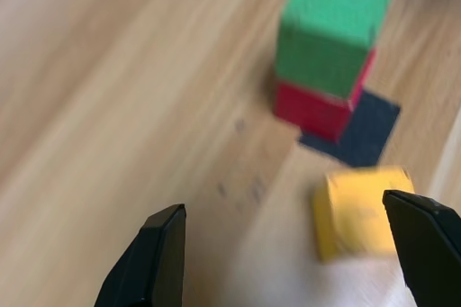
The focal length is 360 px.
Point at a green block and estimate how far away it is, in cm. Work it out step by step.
Pixel: (333, 15)
Edge pixels: (285, 10), (375, 42)
Apparent size = √((375 − 285)² + (42 − 10)²) = 96 px
Real size ≈ 3.9 cm
Distance = focal length × real size / apparent size = 360 × 3.9 / 96 = 14.6 cm
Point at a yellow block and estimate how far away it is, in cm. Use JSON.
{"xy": [351, 221], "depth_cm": 15.9}
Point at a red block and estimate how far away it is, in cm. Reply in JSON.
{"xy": [323, 114], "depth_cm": 19.4}
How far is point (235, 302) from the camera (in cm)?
18.1
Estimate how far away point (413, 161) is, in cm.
20.4
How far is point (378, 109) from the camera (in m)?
0.217
